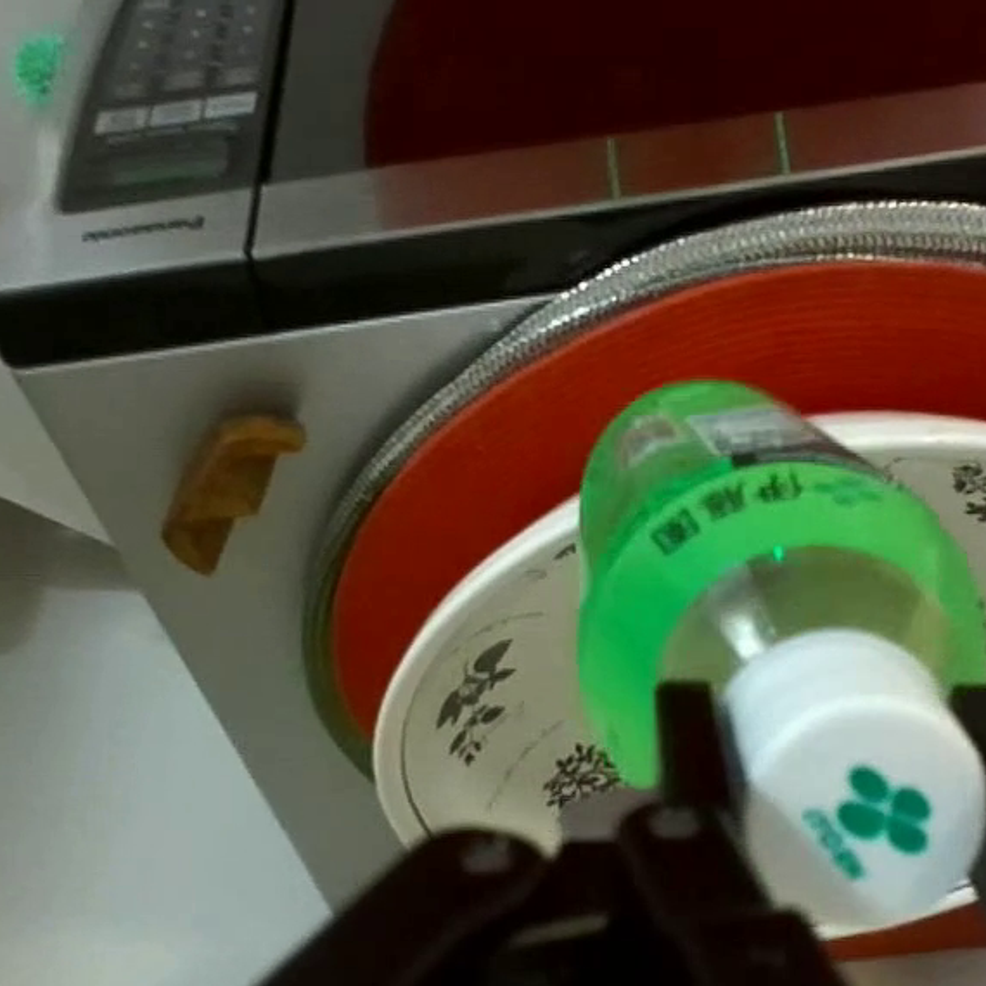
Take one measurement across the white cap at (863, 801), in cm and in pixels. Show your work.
Actual span ≈ 3.9 cm
Edges: (837, 629), (883, 925)
Span in the image = sqrt((883 - 837)^2 + (925 - 629)^2) = 300 px
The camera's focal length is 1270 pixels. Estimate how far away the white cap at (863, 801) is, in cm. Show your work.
Distance = focal length * actual span / span in the image = 1270 * 3.9 / 300 = 16.5 cm
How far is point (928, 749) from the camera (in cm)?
15.3
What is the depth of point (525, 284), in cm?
40.6
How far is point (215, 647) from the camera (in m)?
0.524
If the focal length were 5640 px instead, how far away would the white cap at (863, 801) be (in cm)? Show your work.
Distance = focal length * actual span / span in the image = 5640 * 3.9 / 300 = 73.3 cm
